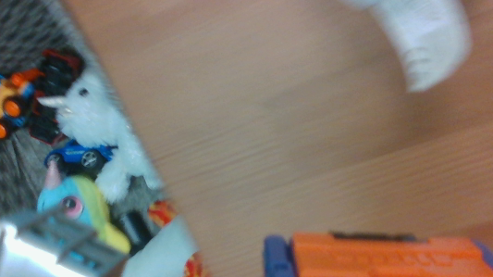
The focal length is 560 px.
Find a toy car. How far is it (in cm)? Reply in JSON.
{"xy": [73, 155], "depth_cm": 77.1}
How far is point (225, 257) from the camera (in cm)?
29.0
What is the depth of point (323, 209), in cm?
27.1
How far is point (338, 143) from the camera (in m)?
0.27
